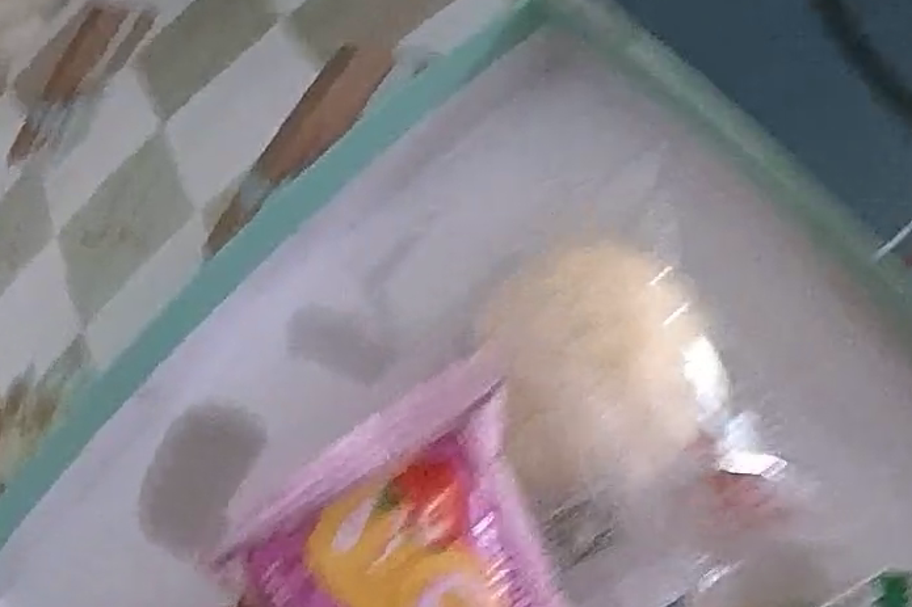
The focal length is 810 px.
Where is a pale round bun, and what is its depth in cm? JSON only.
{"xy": [601, 340], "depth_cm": 16.2}
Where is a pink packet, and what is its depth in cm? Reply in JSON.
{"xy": [396, 570], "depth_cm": 13.3}
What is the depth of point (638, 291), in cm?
16.5
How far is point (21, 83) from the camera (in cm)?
32.5
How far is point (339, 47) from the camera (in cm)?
26.6
